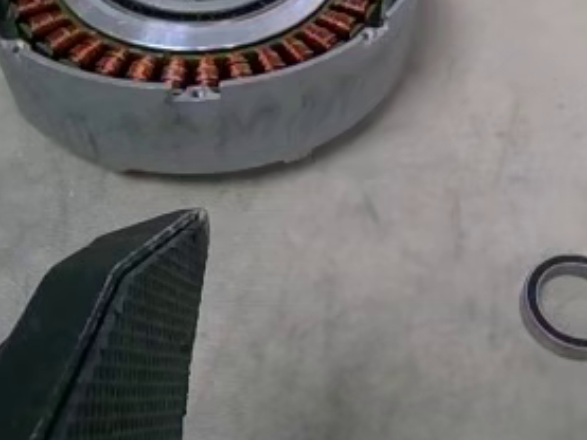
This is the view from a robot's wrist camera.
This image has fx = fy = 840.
Input: In terms of distance to the camera, which is greater: point (403,428) or point (34,134)?
Output: Point (34,134)
Input: Find the distance between point (259,250) and the camera. I need it in cm.
Output: ~15 cm
Input: Estimate the distance from the camera to point (159,195). I need it in cm.
Output: ~16 cm
Input: Estimate how far from the lens point (102,434) is. I need it in cm.
Output: ~7 cm
